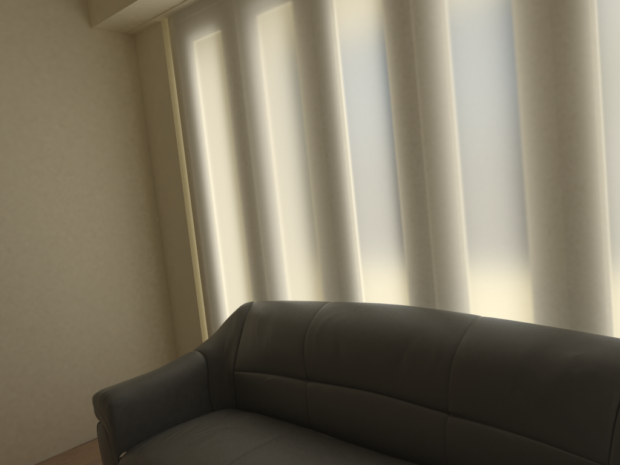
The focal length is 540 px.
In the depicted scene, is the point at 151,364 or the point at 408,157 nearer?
the point at 408,157

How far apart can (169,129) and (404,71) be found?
1835 millimetres

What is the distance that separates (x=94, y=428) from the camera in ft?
11.3

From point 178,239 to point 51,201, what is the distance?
0.82m

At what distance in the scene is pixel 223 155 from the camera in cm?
317

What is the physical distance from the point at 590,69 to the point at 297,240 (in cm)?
157

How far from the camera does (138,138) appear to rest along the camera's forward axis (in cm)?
368

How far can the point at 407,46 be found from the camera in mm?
2253

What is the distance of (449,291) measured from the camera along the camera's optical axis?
2280 mm

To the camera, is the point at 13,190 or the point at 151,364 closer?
the point at 13,190

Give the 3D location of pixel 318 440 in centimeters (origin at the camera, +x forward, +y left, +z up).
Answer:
(213, -3, -82)

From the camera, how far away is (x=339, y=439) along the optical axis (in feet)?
7.11

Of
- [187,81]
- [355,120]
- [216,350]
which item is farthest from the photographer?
[187,81]

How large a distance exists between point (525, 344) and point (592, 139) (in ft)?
2.40

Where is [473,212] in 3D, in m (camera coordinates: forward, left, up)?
(2.16, -0.66, 0.08)

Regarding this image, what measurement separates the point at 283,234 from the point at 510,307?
126 centimetres

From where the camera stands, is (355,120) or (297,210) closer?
(355,120)

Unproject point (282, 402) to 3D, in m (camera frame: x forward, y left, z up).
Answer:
(2.42, 0.12, -0.76)

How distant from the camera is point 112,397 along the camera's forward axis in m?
2.37

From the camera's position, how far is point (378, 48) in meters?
2.35

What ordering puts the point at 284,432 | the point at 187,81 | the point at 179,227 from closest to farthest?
the point at 284,432
the point at 187,81
the point at 179,227

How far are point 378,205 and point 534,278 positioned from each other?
755 mm

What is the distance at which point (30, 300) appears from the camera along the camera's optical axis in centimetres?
316
